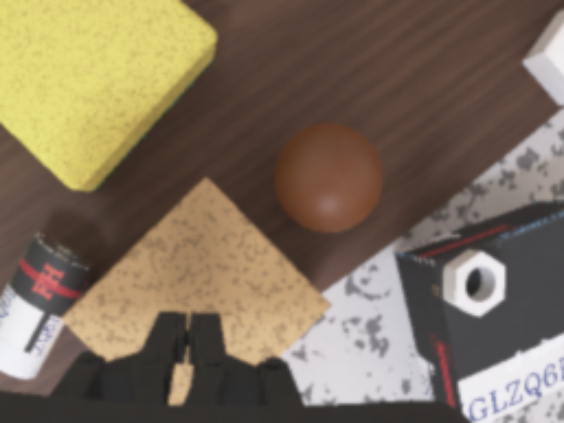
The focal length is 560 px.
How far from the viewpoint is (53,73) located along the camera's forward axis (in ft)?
0.570

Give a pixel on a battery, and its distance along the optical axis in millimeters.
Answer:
(34,307), 182 millimeters

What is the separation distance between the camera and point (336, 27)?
0.737 feet

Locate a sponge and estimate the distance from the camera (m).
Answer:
[53, 29], 0.174 m

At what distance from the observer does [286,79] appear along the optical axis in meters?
0.221

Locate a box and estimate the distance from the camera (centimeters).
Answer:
(200, 277), 17.9 centimeters

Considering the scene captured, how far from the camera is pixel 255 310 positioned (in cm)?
18.2

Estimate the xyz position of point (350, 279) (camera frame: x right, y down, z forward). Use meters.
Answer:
(0.028, 0.028, 0.227)

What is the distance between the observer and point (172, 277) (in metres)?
0.178

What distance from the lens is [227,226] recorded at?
0.180m

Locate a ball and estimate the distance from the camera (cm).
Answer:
[328, 178], 18.4 cm

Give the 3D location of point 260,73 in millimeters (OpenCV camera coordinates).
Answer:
(-9, -56, 220)

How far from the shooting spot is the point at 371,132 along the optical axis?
22.7 cm

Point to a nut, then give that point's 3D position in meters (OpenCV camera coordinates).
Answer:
(488, 283), at (0.073, 0.026, 0.187)

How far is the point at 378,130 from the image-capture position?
0.228 metres
